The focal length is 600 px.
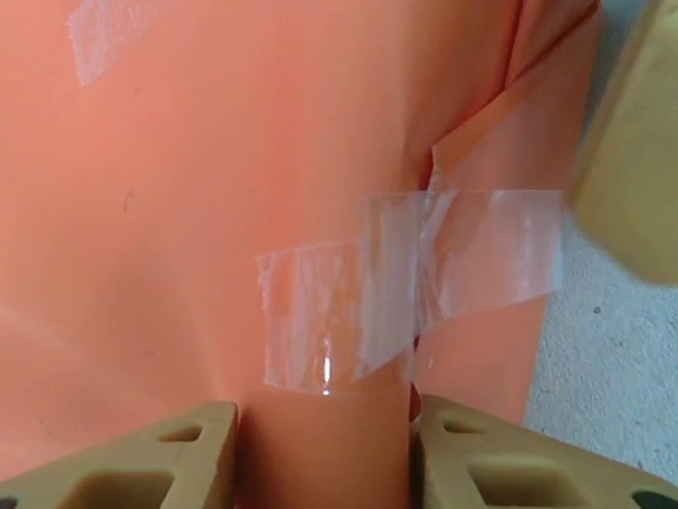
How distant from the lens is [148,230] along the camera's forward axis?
105 mm

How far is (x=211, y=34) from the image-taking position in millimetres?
99

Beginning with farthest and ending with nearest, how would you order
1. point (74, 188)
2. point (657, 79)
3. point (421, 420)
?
point (74, 188), point (421, 420), point (657, 79)

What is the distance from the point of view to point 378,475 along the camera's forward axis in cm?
7.4

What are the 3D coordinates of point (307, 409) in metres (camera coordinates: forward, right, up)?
(0.073, -0.004, -0.018)

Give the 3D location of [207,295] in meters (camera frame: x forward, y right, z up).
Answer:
(0.096, -0.021, -0.006)

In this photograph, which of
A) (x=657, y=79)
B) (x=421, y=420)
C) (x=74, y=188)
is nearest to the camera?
(x=657, y=79)

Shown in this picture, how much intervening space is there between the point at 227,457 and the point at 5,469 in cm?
7.0

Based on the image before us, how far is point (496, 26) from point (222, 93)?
1.74 inches

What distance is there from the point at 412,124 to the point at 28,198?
88mm

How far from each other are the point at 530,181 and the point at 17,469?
113 mm

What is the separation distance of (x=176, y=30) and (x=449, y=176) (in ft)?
0.19

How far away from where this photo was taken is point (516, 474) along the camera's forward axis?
0.245ft

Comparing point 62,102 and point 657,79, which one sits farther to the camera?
point 62,102

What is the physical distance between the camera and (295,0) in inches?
2.97

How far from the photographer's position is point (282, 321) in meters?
0.08

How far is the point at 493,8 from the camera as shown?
80mm

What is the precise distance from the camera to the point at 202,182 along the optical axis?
98 millimetres

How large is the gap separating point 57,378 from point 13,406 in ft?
0.05

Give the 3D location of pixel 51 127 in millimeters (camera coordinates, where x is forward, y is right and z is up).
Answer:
(120, -60, 26)

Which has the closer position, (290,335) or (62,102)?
(290,335)

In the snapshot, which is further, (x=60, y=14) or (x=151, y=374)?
(x=60, y=14)

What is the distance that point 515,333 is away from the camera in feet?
0.42
